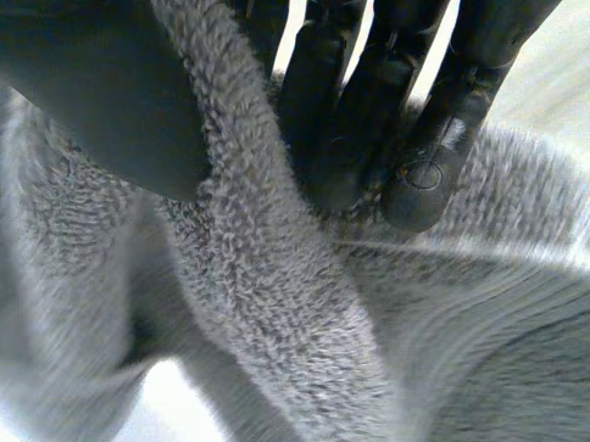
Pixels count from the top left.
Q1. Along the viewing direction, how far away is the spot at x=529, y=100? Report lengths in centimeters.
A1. 61.5 centimeters.

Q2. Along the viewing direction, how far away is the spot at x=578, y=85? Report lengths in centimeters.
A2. Roughly 59.0 centimeters from the viewpoint.

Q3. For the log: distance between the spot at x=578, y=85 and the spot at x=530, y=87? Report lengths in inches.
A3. Roughly 2.0 inches in a straight line.

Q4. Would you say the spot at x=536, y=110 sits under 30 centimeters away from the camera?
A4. Nope.

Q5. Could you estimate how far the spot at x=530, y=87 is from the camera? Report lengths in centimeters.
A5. I'd say 61.5 centimeters.

